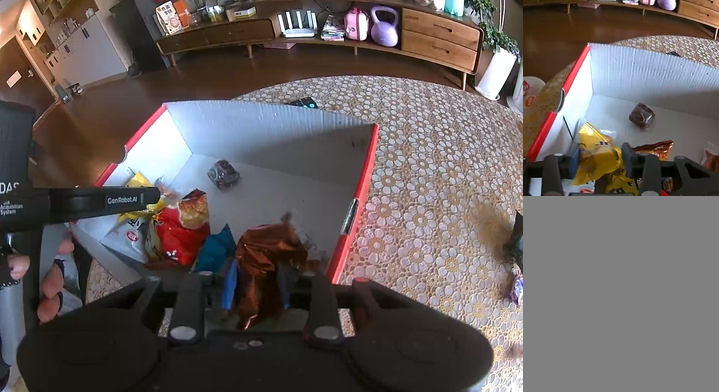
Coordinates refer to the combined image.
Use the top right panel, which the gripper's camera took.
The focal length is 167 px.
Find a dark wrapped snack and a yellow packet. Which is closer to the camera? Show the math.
Dark wrapped snack: at (641, 116), depth ~ 24.1 cm
Yellow packet: at (597, 150), depth ~ 14.0 cm
Comparison: 14.0 < 24.1
Closer: yellow packet
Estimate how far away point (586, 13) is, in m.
1.541
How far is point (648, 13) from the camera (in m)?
1.511
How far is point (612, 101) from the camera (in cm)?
28.6
